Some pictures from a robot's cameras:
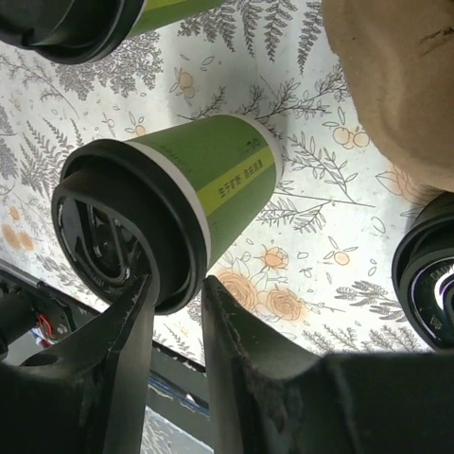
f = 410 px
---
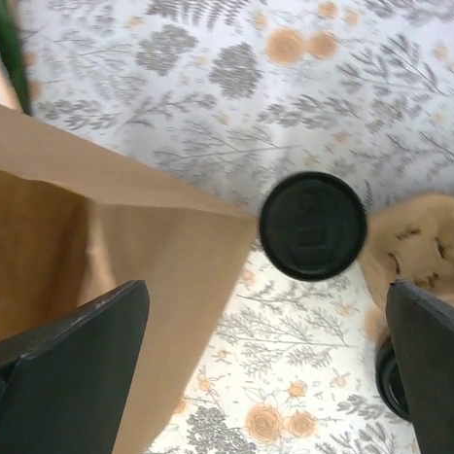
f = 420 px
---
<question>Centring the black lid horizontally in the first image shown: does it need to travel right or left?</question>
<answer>right</answer>
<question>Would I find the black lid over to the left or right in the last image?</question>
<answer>right</answer>
